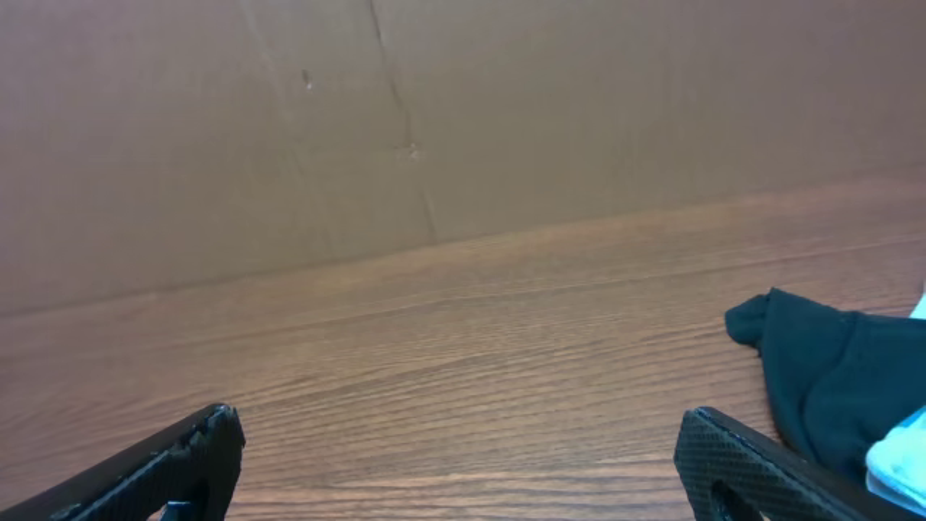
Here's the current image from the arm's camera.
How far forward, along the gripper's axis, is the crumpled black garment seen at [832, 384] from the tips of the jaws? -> 0.140 metres
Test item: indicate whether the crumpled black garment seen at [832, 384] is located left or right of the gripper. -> Right
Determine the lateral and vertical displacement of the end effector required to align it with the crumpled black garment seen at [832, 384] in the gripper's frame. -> Right by 0.212 metres, down by 0.103 metres
